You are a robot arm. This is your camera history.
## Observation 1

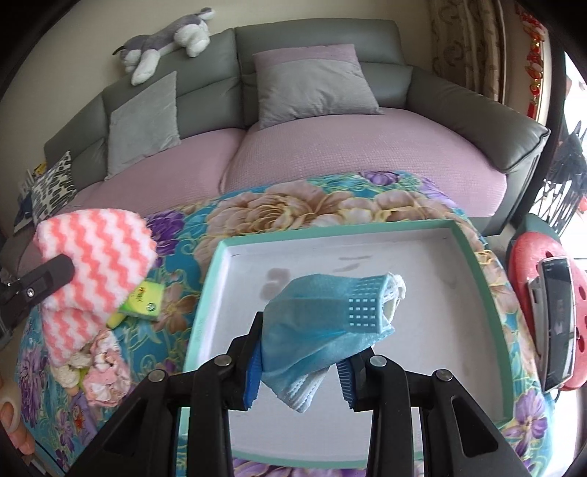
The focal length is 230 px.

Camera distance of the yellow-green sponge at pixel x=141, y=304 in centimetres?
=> 22.3 centimeters
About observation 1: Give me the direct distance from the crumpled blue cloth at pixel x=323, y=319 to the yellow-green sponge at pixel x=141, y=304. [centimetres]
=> 25.1 centimeters
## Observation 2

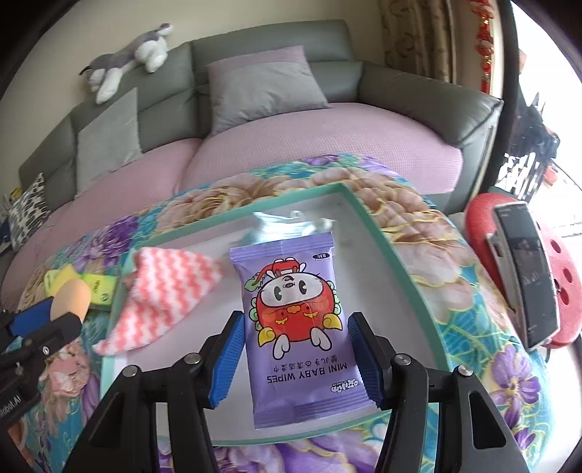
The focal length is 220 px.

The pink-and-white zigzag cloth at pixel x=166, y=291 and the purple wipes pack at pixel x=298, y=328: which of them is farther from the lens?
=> the pink-and-white zigzag cloth
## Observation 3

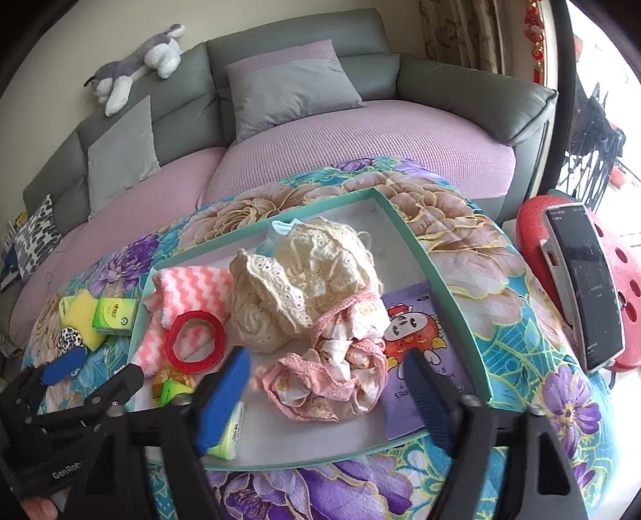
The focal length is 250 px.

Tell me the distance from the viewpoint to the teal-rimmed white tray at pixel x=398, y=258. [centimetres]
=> 21.3 centimeters
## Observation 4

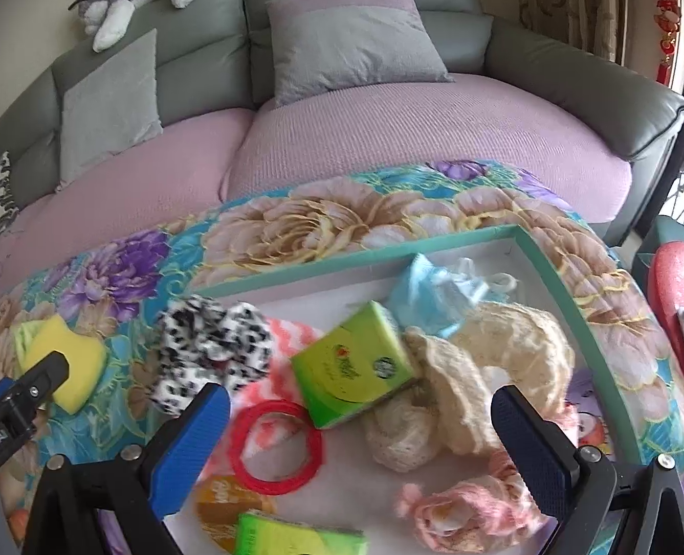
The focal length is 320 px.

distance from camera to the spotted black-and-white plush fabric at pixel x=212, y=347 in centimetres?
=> 14.2 centimeters
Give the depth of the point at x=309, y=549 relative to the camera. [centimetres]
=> 10.7 centimeters
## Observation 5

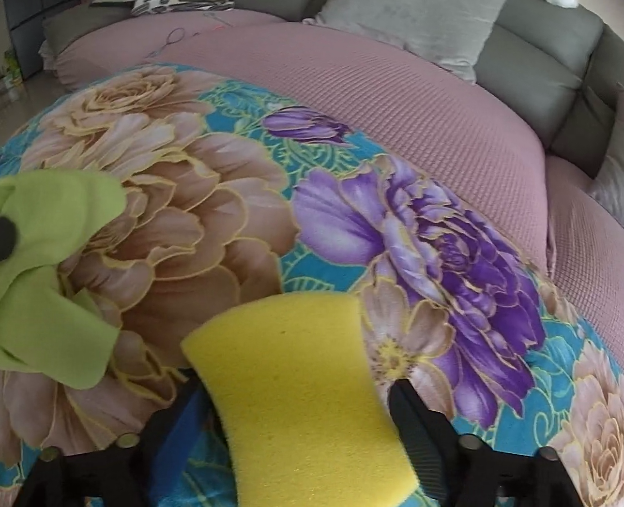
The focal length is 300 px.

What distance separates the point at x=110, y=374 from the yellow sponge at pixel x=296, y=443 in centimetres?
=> 9.5 centimeters
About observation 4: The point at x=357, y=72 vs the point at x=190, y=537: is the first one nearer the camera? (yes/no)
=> no
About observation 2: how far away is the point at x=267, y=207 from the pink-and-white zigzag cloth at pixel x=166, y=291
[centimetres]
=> 14.5 centimeters
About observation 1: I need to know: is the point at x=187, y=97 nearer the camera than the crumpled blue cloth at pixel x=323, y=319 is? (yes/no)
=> no
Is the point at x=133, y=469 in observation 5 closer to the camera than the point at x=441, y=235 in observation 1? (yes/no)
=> yes
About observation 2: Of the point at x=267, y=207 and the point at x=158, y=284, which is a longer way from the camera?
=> the point at x=267, y=207
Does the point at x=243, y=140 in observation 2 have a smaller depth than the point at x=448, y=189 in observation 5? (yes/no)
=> no
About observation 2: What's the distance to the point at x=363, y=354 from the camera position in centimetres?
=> 8.6 centimeters
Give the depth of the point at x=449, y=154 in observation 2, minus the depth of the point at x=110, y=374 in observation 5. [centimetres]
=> 36.9 centimeters
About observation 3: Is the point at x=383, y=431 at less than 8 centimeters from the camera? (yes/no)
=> no
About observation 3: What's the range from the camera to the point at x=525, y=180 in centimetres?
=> 54.9 centimeters
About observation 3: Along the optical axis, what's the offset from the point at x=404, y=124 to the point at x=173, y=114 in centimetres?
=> 25.2 centimeters
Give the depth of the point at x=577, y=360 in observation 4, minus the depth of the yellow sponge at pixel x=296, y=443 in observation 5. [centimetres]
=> 7.1 centimeters
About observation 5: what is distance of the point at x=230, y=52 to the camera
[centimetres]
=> 37.2 centimeters
